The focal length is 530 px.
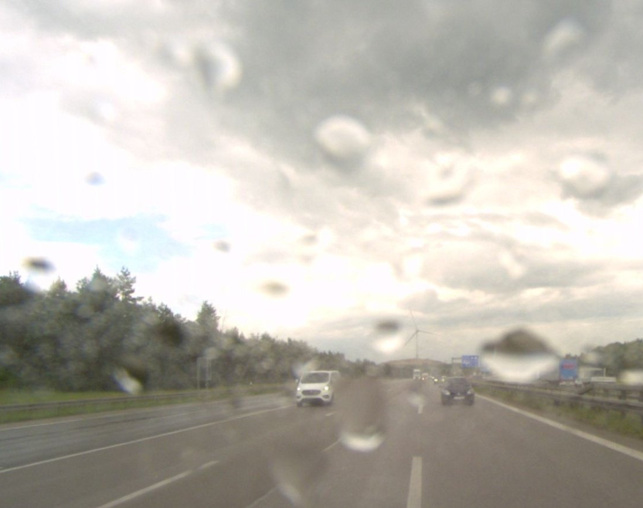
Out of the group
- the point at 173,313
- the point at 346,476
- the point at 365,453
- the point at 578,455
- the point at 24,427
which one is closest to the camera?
the point at 346,476

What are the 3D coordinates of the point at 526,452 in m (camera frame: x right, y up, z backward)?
(4.19, -3.96, -9.85)

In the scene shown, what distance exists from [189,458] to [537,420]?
10.9 metres

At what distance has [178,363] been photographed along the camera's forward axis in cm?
6680

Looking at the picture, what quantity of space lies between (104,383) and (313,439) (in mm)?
44004

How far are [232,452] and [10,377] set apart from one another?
49721mm

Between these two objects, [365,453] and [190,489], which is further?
[365,453]

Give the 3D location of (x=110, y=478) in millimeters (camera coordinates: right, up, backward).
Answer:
(-3727, -4000, -9626)

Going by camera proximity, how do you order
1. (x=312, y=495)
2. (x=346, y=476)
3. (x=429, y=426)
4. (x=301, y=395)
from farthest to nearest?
(x=301, y=395) > (x=429, y=426) > (x=346, y=476) > (x=312, y=495)

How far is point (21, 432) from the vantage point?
20.1 meters

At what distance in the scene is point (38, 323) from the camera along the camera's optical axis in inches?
2135

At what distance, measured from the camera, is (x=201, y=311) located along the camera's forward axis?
7493 centimetres

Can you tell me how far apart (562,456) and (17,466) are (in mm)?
11295

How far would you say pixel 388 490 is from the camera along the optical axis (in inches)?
277

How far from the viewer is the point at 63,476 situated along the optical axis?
10.0 meters

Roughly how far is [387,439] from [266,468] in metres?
4.52

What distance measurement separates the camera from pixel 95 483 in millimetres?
9133

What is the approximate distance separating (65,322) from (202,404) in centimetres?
2042

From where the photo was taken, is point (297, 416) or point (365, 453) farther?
point (297, 416)

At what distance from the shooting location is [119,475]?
9855mm

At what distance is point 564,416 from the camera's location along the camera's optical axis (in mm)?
16199

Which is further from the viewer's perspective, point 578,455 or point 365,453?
point 365,453

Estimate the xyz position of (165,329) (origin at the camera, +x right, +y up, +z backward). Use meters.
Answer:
(-17.82, -9.31, -66.59)
